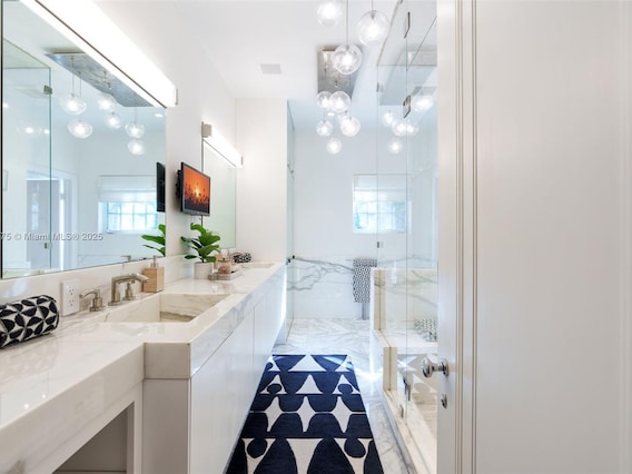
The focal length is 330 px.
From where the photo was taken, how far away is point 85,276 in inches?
51.3

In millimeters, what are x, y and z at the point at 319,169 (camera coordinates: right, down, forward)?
(57, -1002, 4891)

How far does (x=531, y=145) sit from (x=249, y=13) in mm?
2498

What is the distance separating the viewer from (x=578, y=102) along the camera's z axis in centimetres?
39

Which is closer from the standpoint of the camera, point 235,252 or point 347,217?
point 235,252

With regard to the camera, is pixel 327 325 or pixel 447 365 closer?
pixel 447 365

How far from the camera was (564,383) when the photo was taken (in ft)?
1.34

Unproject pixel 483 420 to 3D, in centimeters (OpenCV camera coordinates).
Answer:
(31, 34, 61)

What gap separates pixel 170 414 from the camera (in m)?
0.93

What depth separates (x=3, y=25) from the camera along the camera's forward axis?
3.21 feet

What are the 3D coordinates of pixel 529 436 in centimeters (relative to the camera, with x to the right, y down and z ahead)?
(31, 29, 48)

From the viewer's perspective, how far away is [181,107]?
7.54 feet

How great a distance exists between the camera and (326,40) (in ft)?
8.63

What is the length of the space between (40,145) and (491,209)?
139 cm

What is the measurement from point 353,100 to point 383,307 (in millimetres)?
2459

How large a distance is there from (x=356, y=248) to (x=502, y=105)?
434 cm

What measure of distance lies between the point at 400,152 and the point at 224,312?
1664mm

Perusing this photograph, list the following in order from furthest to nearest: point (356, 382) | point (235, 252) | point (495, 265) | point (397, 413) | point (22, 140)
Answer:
point (235, 252), point (356, 382), point (397, 413), point (22, 140), point (495, 265)

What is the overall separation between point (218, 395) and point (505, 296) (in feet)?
3.59

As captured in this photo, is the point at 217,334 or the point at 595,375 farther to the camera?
the point at 217,334

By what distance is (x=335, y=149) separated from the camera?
356 cm

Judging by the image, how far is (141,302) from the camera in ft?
4.84

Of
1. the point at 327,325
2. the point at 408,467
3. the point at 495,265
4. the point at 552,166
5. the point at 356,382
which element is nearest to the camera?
the point at 552,166
